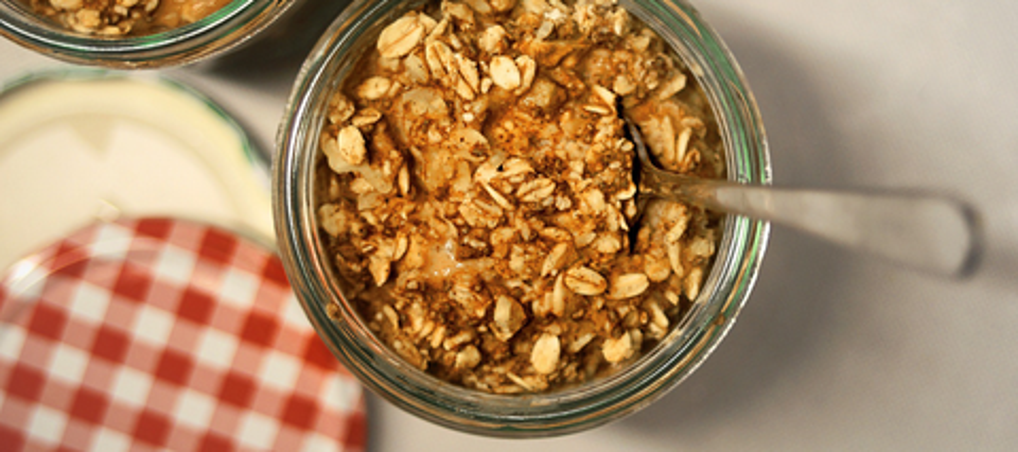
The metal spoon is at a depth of 22 centimetres.
